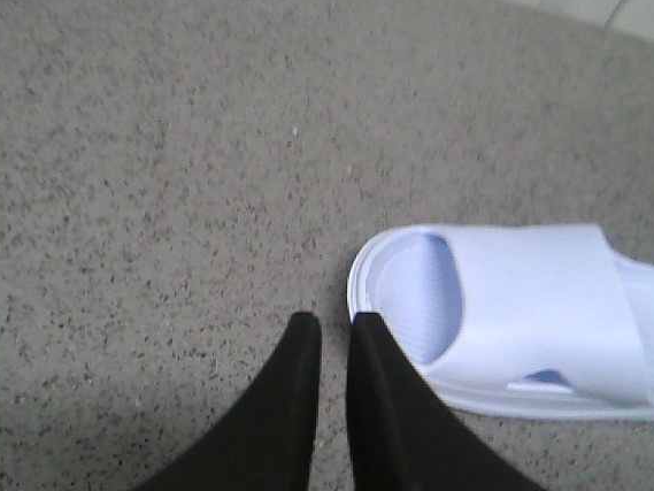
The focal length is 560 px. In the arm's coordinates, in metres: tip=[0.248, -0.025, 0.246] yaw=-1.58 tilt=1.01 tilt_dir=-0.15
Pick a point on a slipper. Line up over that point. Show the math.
Slipper: at (530, 321)
Spot straight below the gripper: (250, 480)
Error right in the image ≈ 0.111 m
Error up in the image ≈ 0.061 m
Image right, in the arm's axes = (cos(yaw), sin(yaw)) = (cos(-1.58), sin(-1.58)) = (-0.009, -1.000)
Image up, in the arm's axes = (-sin(yaw), cos(yaw)) = (1.000, -0.009)
Move = error right × image right + error up × image up = 0.111 × (-0.009, -1.000) + 0.061 × (1.000, -0.009) = (0.060, -0.112) m
New position = tip + move = (0.248, -0.025) + (0.060, -0.112) = (0.308, -0.137) m
Length of the move = √(0.060² + (-0.112)²) = 0.127 m
Lined up before moving (within 0.02 m)? 0.127 ≥ 0.02, so no
